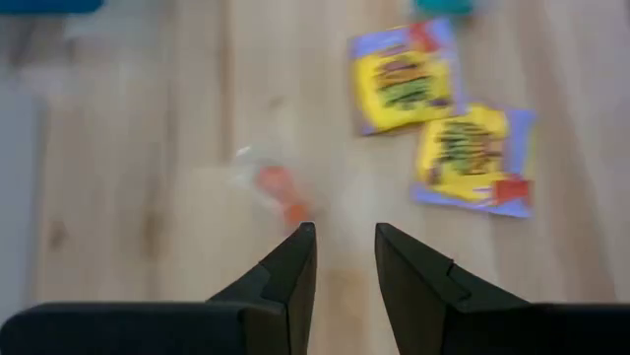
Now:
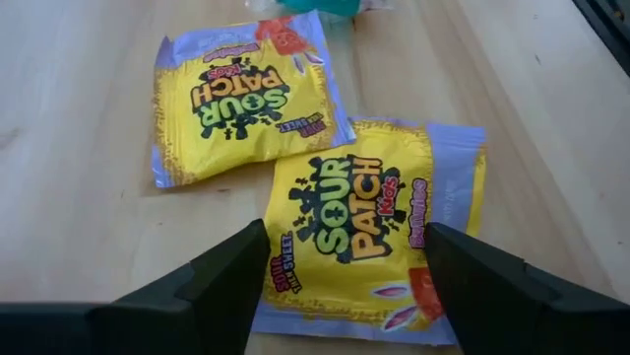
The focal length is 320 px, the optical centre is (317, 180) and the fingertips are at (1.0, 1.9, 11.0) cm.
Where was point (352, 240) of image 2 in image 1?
[468, 165]
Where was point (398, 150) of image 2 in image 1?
[492, 120]
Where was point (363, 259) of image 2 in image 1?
[473, 174]
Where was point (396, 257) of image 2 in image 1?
[489, 174]
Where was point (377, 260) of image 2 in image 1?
[479, 175]
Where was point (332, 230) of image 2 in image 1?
[457, 159]
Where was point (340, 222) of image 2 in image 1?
[461, 156]
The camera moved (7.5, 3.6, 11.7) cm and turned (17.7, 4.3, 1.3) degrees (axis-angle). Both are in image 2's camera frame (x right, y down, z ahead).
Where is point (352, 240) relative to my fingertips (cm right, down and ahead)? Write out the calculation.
In image 1: (468, 165)
Lens distortion: small
With the camera's turn undone = (468, 165) rotated by (-17.7, -4.3, -1.3) degrees = (444, 261)
Parallax in x = 444 - 352 = 92 px
Pixels from centre = 444 - 317 = 127 px
Depth = (focal length * move right - pixels from centre * move ahead) / parallax = (320 * 7.5 - 127 * 11.7) / 92 = (2400 - 1485.9) / 92 = 914.1 / 92 = 9.9 cm
Right of the camera = (x - centre x) * depth / focal length = (352 - 317) * 9.9 / 320 = 1.1 cm
Down from the camera = (y - centre y) * depth / focal length = (240 - 180) * 9.9 / 320 = 1.9 cm
Offset = (right, down, depth) - fingertips = (1.1, 1.9, 9.9) - (1.0, 1.9, 11.0) = (0.1, 0.0, -1.1) cm
Between the fingers? yes
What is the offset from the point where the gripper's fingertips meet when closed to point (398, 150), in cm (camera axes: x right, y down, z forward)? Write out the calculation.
In image 1: (492, 120)
Lens distortion: small
With the camera's turn undone = (492, 120) rotated by (-17.7, -4.3, -1.3) degrees = (460, 217)
Parallax in y = 217 - 150 = 67 px
Pixels from centre = 217 - 180 = 37 px
Depth = (focal length * move down - pixels from centre * move ahead) / parallax = (320 * 3.6 - 37 * 11.7) / 67 = (1152 - 432.9) / 67 = 719.1 / 67 = 10.7 cm
Right of the camera = (x - centre x) * depth / focal length = (398 - 317) * 10.7 / 320 = 2.7 cm
Down from the camera = (y - centre y) * depth / focal length = (150 - 180) * 10.7 / 320 = -1.0 cm
Offset = (right, down, depth) - fingertips = (2.7, -1.0, 10.7) - (1.0, 1.9, 11.0) = (1.7, -2.9, -0.3) cm
Between the fingers? no
